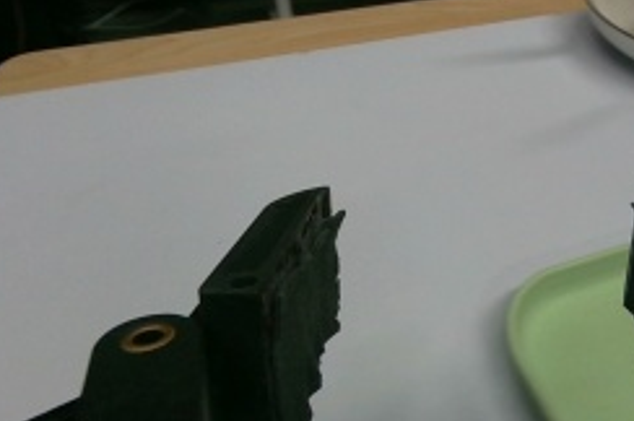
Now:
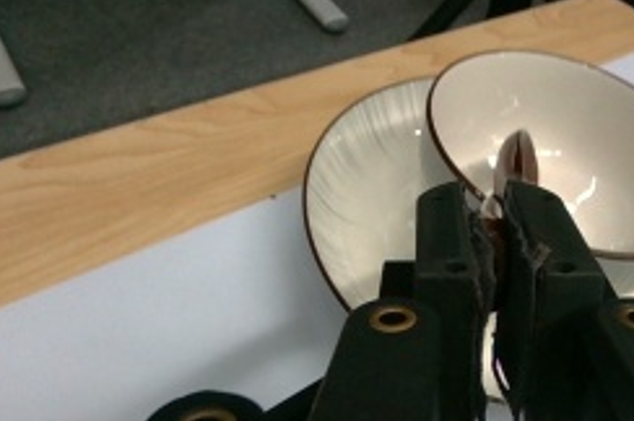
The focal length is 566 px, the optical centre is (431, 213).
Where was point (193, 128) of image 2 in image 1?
out of view
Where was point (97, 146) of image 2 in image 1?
[451, 2]
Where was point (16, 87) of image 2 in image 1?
hidden
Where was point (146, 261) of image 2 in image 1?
[491, 29]
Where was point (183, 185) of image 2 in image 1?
[499, 19]
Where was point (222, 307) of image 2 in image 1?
[531, 48]
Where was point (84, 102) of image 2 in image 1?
hidden
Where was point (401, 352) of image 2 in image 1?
on the gripper
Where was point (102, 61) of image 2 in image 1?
hidden
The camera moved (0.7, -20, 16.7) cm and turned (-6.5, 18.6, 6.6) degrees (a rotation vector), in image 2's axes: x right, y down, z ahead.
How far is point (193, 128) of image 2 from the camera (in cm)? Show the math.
Same point in image 1: out of view, so can't triangulate
Depth by eye ~ 30.7 cm
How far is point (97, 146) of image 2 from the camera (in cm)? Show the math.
Same point in image 1: (451, 2)
Lens distortion: small
Without the rotation = (451, 2) rotated by (6.5, -18.6, -6.6) degrees = (227, -78)
Disparity in y = -78 - 146 = -224 px
Pixels from centre = -78 - 213 = -291 px
Depth = (focal length * move down - pixels from centre * move ahead) / disparity = (566 * (-20) - (-291) * 16.7) / (-224) = (-11320 - (-4859.7)) / (-224) = -6460.3 / (-224) = 28.8 cm
